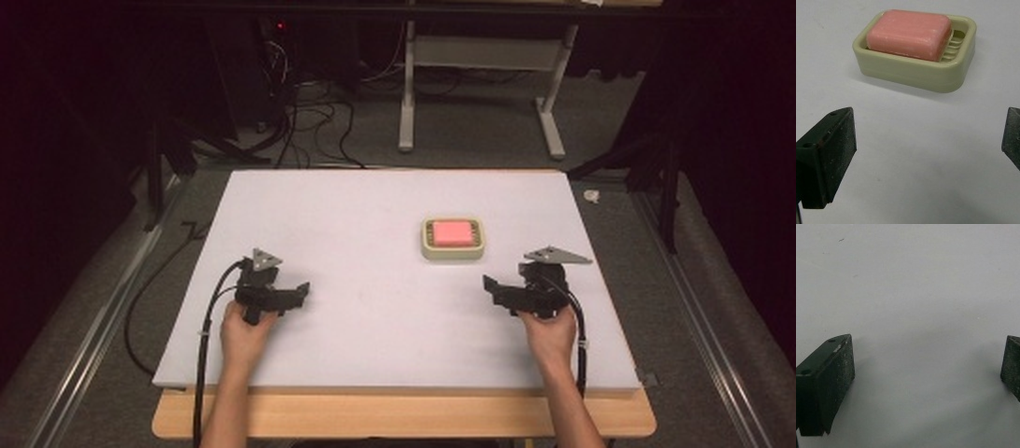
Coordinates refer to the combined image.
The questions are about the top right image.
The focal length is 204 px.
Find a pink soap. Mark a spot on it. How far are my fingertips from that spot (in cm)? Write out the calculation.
Where the fingertips would meet: pixel (928, 123), depth: about 11.2 cm
Pink soap: pixel (910, 34), depth: about 19.5 cm
Ahead = object depth - fingertip depth = 19.5 - 11.2 = 8.3 cm
Right of the fingertips: about -1.1 cm
Down from the fingertips: about -8.1 cm
Straight-line distance = sqrt(ahead^2 + right^2 + down^2) = sqrt(8.3^2 + (-1.1)^2 + (-8.1)^2) = 11.6 cm
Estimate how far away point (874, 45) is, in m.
0.208
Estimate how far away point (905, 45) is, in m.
0.194
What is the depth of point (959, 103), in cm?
19.5
